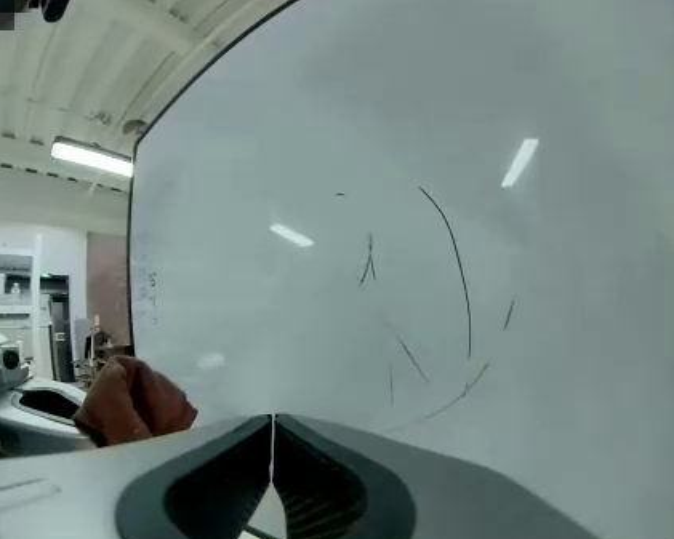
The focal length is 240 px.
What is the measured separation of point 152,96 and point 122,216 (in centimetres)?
161.6

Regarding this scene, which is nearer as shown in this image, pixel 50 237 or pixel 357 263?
pixel 357 263

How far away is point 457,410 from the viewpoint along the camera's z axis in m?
0.248

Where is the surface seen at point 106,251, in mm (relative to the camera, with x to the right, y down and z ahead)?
(-4737, -539, 3656)

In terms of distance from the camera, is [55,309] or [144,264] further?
[55,309]

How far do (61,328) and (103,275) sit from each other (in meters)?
1.524

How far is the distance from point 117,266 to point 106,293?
72.9 cm

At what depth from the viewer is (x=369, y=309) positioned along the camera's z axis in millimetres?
304

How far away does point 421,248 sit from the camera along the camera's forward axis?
0.298 m

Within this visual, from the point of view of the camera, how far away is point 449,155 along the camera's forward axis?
1.005 feet

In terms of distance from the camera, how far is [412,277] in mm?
296

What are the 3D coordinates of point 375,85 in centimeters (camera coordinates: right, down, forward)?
(7.5, -29.5, 36.1)

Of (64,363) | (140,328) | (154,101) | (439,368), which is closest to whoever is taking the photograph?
(439,368)

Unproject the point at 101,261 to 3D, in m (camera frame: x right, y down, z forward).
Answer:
(-4.974, -0.344, 3.691)

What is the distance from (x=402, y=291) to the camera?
0.296 meters

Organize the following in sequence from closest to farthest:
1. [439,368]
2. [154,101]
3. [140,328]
[439,368]
[140,328]
[154,101]

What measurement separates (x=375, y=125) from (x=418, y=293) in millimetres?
247

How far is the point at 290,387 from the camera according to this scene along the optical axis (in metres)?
0.313

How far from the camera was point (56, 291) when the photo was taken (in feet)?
9.399

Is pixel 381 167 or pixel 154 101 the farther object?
pixel 154 101

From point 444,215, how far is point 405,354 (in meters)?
0.170

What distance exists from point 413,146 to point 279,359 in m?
0.349

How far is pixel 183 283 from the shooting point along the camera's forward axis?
1.328 feet
